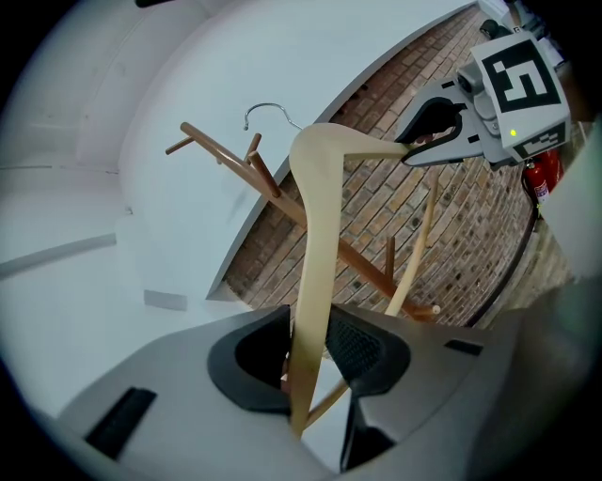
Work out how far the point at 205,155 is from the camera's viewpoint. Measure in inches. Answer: 18.0 in
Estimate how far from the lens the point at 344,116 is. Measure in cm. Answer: 45.9 cm
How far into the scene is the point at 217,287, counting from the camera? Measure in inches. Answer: 27.7 in
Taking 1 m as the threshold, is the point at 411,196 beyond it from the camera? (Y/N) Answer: N
